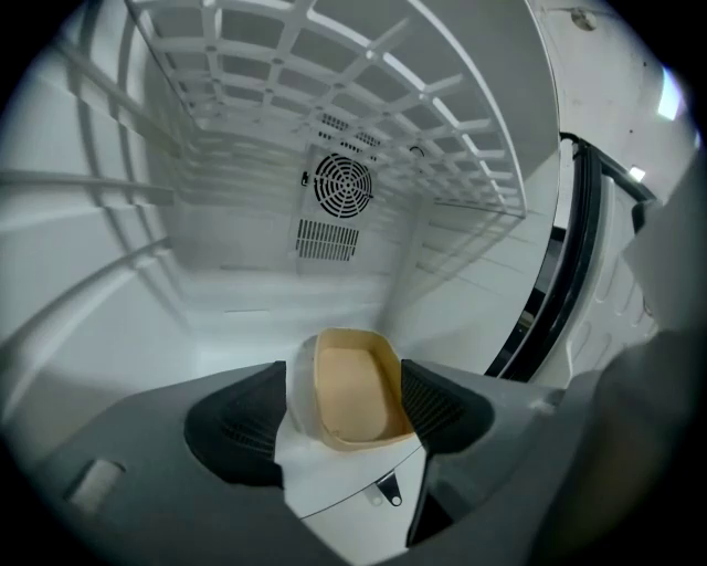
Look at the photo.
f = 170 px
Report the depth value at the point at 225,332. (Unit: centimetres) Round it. 18 cm
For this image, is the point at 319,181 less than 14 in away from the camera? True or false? true
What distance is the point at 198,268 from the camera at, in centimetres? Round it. 14 cm
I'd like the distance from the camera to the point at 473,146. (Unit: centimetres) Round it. 9 cm
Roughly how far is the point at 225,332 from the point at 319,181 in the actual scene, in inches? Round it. 9 in
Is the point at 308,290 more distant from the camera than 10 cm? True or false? true
